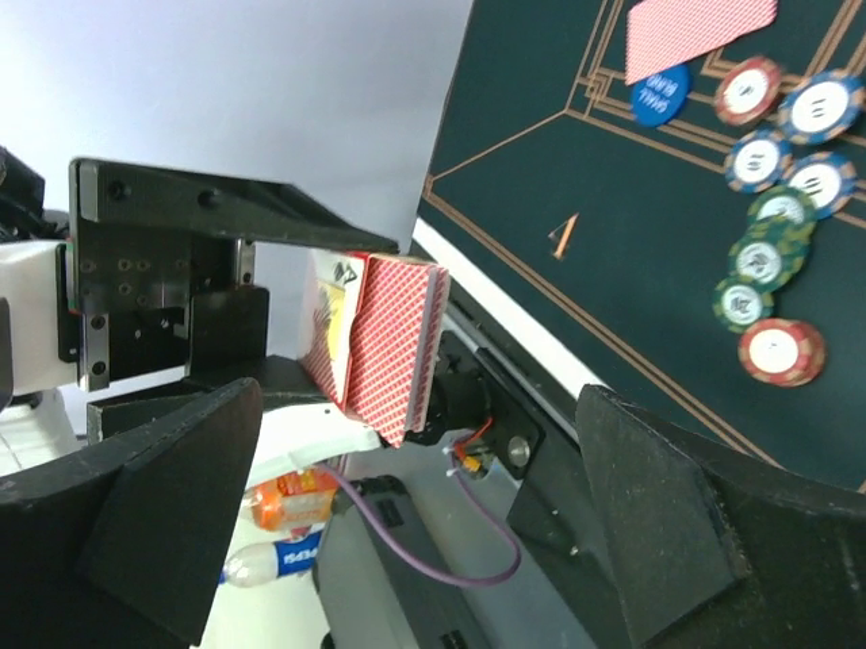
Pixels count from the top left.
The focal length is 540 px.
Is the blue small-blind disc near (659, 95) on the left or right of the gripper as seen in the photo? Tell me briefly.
Right, I think.

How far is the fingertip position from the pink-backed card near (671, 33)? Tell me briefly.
Around 388 millimeters, I'd say.

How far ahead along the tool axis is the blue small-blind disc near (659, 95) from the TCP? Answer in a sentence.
I'd say 311 millimeters.

